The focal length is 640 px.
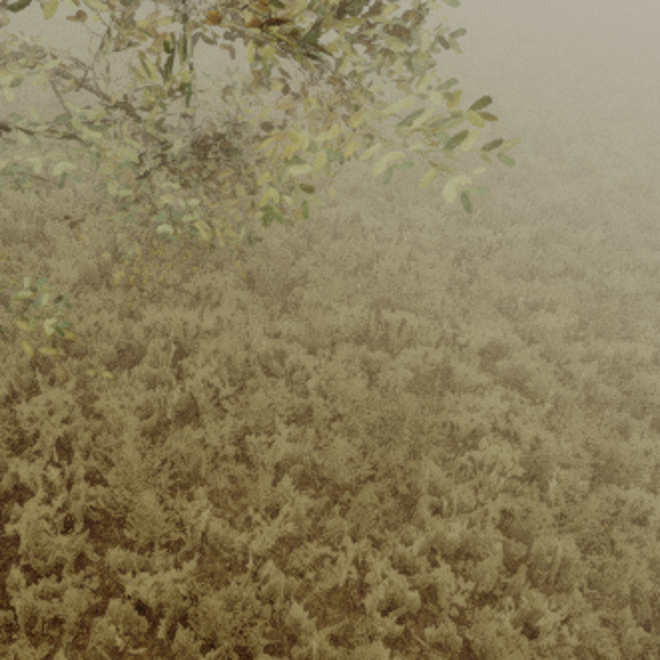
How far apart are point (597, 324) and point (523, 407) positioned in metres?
2.36

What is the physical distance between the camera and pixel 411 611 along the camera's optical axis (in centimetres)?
618

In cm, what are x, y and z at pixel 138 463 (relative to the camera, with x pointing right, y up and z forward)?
(-179, -120, 601)

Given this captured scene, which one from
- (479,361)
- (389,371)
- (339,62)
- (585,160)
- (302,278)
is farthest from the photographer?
(585,160)

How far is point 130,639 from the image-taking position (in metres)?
5.49

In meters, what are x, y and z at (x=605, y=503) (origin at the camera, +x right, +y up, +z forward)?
(2.74, -1.67, 7.29)

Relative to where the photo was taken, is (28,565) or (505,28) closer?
(28,565)

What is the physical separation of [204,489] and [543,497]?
138 inches

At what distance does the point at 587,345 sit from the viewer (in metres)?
9.29

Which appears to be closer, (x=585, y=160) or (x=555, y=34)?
(x=585, y=160)

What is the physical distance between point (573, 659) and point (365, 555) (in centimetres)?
185

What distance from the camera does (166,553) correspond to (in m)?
5.95

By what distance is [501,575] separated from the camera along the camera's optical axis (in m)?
6.20

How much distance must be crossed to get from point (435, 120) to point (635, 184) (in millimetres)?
11236

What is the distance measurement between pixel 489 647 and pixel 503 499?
1.41 m

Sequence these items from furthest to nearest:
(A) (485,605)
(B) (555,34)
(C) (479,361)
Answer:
(B) (555,34) → (C) (479,361) → (A) (485,605)

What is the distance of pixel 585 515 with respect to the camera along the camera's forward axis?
690 cm

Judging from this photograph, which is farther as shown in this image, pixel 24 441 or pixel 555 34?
pixel 555 34

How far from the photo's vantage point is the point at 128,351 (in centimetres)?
774

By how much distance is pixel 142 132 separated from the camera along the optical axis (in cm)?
635

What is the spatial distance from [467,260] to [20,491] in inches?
294

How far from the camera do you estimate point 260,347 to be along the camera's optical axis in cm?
777

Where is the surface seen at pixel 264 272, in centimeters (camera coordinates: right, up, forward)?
(-95, 85, 891)
